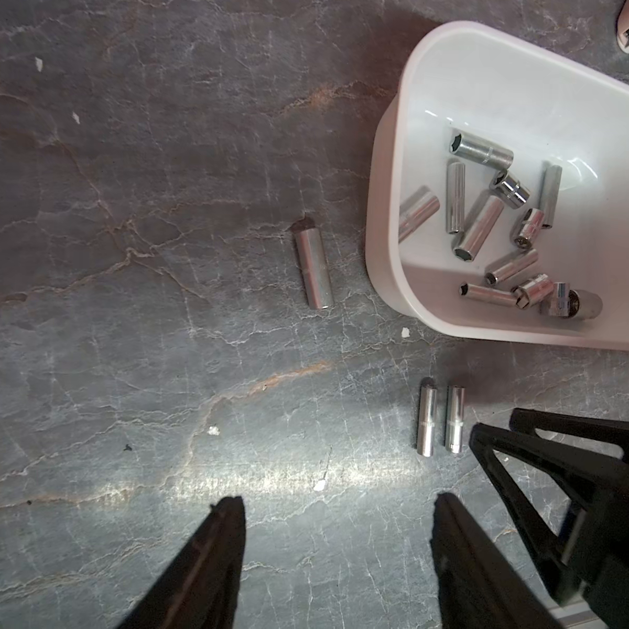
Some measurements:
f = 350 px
the shallow white plastic storage box seen at (627, 217) up/down from approach axis (gripper frame): 21 mm up
L/R of the shallow white plastic storage box seen at (627, 217) w.r.t. gripper: Right
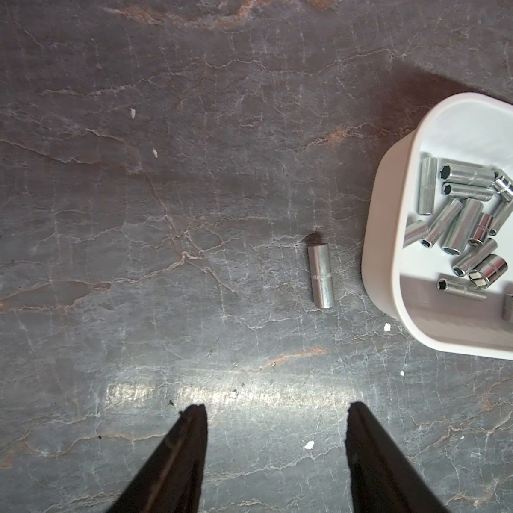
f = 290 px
L/R of the lone socket w.r.t. gripper: Right
